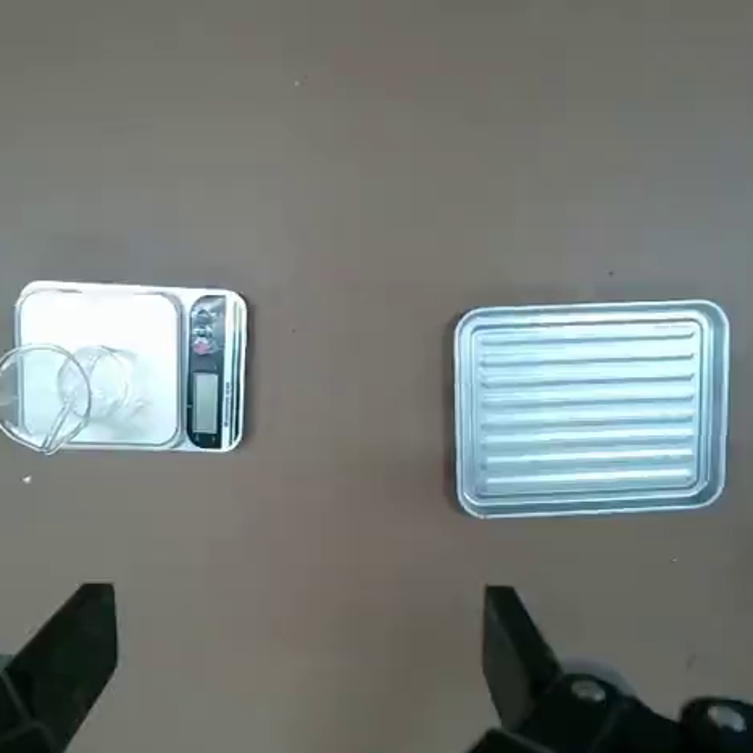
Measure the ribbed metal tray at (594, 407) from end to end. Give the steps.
Real size ≈ 25.9 cm
Edge pixels: (454, 413), (725, 405)
Size in pixels = sqrt((725 - 454)^2 + (413 - 405)^2) = 271 px
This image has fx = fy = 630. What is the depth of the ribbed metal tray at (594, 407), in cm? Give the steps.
Depth = focal length * real size / size in pixels = 630 * 25.9 / 271 = 60.2 cm
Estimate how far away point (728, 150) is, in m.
0.573
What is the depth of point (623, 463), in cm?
60.0
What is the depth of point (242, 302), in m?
0.567
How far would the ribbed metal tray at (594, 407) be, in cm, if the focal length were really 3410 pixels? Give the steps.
Depth = focal length * real size / size in pixels = 3410 * 25.9 / 271 = 325.9 cm
